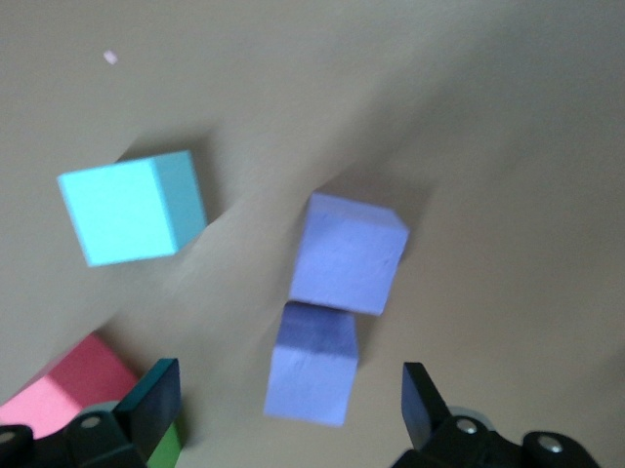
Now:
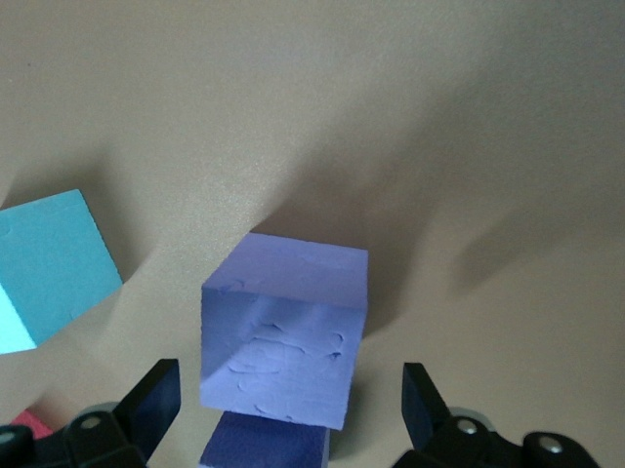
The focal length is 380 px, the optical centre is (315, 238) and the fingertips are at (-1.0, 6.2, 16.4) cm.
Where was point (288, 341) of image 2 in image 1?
[357, 252]
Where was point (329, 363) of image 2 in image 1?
[381, 266]
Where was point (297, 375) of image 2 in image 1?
[359, 275]
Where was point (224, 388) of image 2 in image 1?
[309, 284]
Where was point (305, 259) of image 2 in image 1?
[358, 208]
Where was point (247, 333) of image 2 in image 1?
[331, 246]
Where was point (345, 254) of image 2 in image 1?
[380, 210]
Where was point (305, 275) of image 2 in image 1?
[365, 215]
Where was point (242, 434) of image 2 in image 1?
[308, 324]
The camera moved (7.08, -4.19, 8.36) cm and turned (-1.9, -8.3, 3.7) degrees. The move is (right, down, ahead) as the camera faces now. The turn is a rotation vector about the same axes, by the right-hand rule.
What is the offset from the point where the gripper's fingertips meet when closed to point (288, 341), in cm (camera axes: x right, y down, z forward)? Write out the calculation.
Match in image 1: (357, 252)
Lens distortion: small
Without the rotation = (357, 252) rotated by (1.9, 8.3, -3.7) degrees = (414, 235)
Disparity in x = 414 - 288 = 126 px
Pixels from centre = 414 - 315 = 99 px
Depth = (focal length * move right - pixels from centre * move ahead) / disparity = (380 * 7.08 - 99 * 8.36) / 126 = (2690.4 - 827.64) / 126 = 1862.76 / 126 = 14.8 cm
Right of the camera = (x - centre x) * depth / focal length = (288 - 315) * 14.8 / 380 = -1.1 cm
Down from the camera = (y - centre y) * depth / focal length = (341 - 238) * 14.8 / 380 = 4.0 cm
From the fingertips = (right, down, depth) - fingertips = (-1.1, 4.0, 14.8) - (-1.0, 6.2, 16.4) = (-0.1, -2.2, -1.6) cm
Is that point where the fingertips would close? no
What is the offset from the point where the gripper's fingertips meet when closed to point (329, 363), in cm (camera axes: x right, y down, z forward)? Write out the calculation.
Match in image 1: (381, 266)
Lens distortion: small
Without the rotation = (381, 266) rotated by (1.9, 8.3, -3.7) degrees = (441, 248)
Disparity in y = 248 - 363 = -115 px
Pixels from centre = 248 - 238 = 10 px
Depth = (focal length * move down - pixels from centre * move ahead) / disparity = (380 * (-4.19) - 10 * 8.36) / (-115) = (-1592.2 - 83.6) / (-115) = -1675.8 / (-115) = 14.6 cm
Right of the camera = (x - centre x) * depth / focal length = (329 - 315) * 14.6 / 380 = 0.5 cm
Down from the camera = (y - centre y) * depth / focal length = (363 - 238) * 14.6 / 380 = 4.8 cm
From the fingertips = (right, down, depth) - fingertips = (0.5, 4.8, 14.6) - (-1.0, 6.2, 16.4) = (1.5, -1.4, -1.8) cm
Is that point where the fingertips would close? maybe
